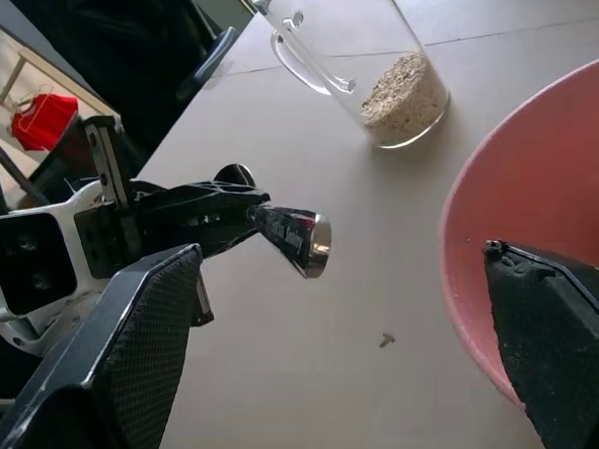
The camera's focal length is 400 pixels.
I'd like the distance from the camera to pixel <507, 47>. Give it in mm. ~260 mm.
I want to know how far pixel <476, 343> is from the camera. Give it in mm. ~115 mm.
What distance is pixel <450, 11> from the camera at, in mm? ~316 mm.
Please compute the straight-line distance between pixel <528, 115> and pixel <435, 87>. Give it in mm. ~113 mm.
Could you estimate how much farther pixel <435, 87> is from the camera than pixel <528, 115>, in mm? ~104 mm.
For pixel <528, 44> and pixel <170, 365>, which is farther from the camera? Pixel <528, 44>.
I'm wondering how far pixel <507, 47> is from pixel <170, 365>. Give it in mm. ~282 mm.
